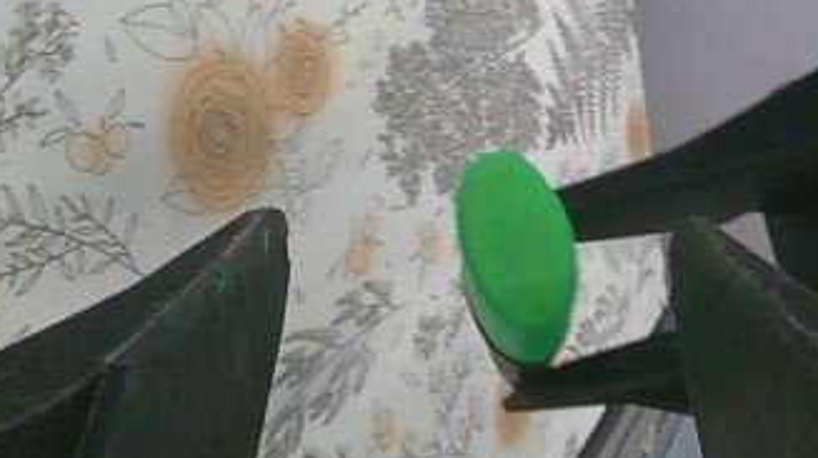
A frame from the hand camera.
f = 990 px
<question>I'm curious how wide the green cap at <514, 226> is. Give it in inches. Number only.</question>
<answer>0.7</answer>
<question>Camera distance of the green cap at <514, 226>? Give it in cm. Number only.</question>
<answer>14.0</answer>
